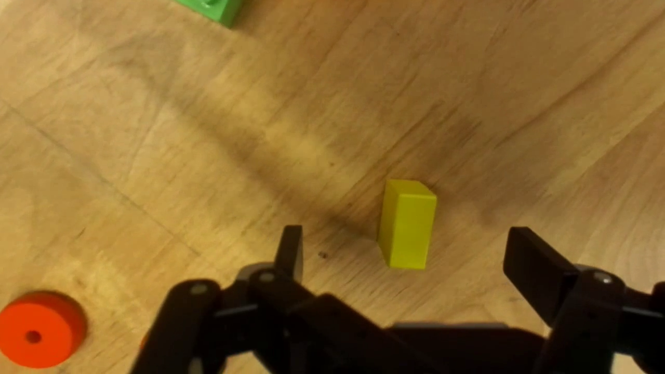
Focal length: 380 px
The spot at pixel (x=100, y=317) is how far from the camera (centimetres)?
Roughly 18.7 centimetres.
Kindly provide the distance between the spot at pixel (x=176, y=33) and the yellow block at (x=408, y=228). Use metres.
Roughly 0.122 metres.
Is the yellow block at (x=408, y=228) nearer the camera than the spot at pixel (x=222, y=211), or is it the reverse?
The yellow block at (x=408, y=228).
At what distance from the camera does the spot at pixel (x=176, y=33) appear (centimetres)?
Roughly 15.5 centimetres.
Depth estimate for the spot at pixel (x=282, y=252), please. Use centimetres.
Roughly 13.2 centimetres.
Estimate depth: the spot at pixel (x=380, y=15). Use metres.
Roughly 0.156 metres.
